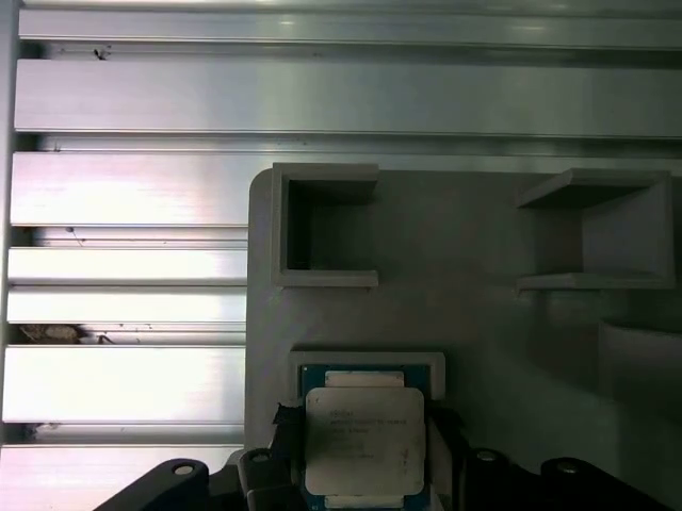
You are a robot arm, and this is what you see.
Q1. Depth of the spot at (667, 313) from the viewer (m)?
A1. about 0.169m

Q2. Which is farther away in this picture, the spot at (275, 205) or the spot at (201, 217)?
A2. the spot at (201, 217)

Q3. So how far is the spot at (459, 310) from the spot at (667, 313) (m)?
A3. about 0.085m

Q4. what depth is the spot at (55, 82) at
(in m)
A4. about 0.177m

